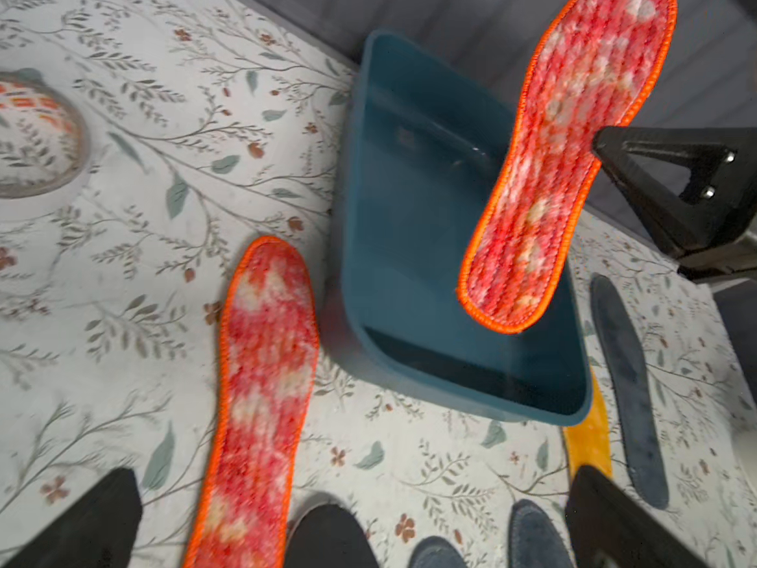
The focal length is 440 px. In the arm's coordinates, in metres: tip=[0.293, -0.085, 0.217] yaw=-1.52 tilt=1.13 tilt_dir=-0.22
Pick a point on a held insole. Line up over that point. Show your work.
Held insole: pixel (564, 150)
Spot straight below the gripper: (174, 530)
Offset right in the image ≈ 0.154 m
Offset up in the image ≈ 0.178 m
Image right, in the arm's axes = (cos(yaw), sin(yaw)) = (cos(-1.52), sin(-1.52)) = (0.051, -0.999)
Image up, in the arm's axes = (-sin(yaw), cos(yaw)) = (0.999, 0.051)
Move = offset right · image right + offset up · image up = 0.154 · (0.051, -0.999) + 0.178 · (0.999, 0.051) = (0.186, -0.145) m
Target = tip + move = (0.293, -0.085) + (0.186, -0.145) = (0.479, -0.230) m
Distance to move = √(0.186² + (-0.145)²) = 0.236 m
Lined up to begin with (within 0.02 m)? 0.236 ≥ 0.02, so no
